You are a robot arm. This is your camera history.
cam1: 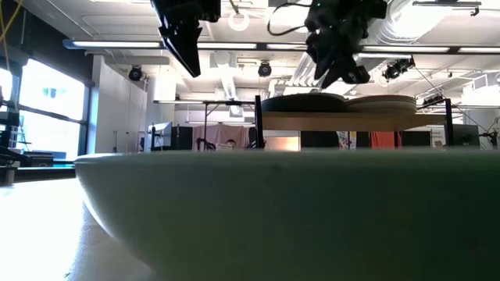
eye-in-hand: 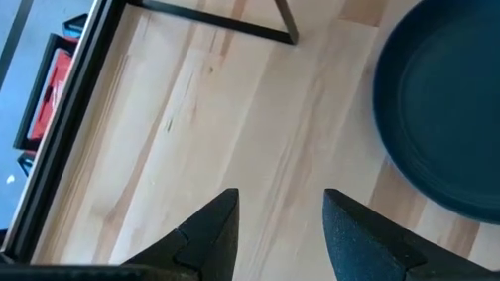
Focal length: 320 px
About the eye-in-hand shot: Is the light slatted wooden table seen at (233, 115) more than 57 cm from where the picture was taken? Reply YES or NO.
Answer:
NO
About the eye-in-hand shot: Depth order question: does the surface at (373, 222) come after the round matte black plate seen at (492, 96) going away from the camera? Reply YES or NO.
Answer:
NO
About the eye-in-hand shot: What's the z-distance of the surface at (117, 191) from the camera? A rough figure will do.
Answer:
35 cm
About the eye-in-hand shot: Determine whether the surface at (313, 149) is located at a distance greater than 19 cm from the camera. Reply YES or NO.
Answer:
YES
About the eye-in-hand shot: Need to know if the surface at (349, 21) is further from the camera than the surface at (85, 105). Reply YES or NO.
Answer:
NO
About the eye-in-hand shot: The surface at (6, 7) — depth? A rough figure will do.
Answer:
163 cm
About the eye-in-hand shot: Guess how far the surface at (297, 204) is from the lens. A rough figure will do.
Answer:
30 cm
